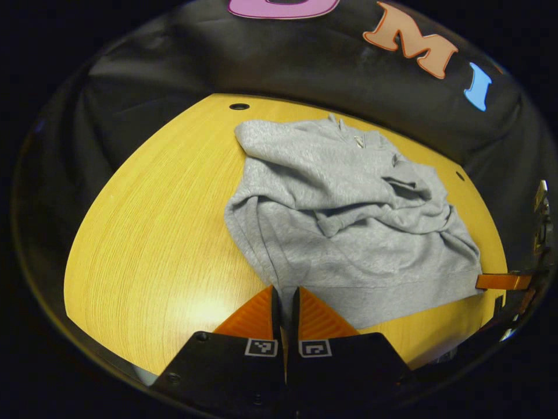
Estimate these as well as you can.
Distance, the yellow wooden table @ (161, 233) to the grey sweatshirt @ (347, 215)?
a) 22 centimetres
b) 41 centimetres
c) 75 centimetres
a
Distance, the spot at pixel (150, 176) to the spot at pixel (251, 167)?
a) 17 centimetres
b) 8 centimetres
a
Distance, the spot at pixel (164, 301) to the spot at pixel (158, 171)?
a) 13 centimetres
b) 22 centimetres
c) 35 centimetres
b
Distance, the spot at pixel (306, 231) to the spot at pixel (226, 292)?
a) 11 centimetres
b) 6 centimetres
a
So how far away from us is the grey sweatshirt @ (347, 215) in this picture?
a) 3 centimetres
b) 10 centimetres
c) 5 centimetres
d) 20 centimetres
d
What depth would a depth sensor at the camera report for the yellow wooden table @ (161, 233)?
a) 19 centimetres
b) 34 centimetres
a
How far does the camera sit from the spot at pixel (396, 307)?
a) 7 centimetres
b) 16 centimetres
b
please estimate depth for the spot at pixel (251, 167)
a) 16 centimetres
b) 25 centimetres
b
